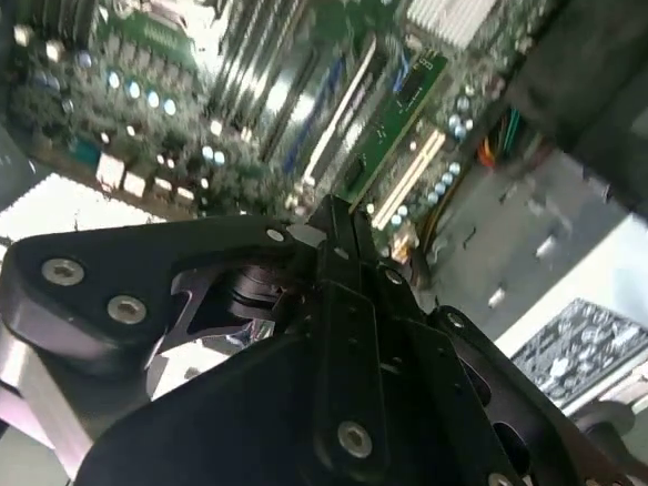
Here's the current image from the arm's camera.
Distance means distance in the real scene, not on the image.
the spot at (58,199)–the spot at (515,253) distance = 29 cm
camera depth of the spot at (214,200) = 35 cm
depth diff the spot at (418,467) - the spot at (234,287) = -4 cm
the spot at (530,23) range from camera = 28 cm
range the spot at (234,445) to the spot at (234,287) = 5 cm
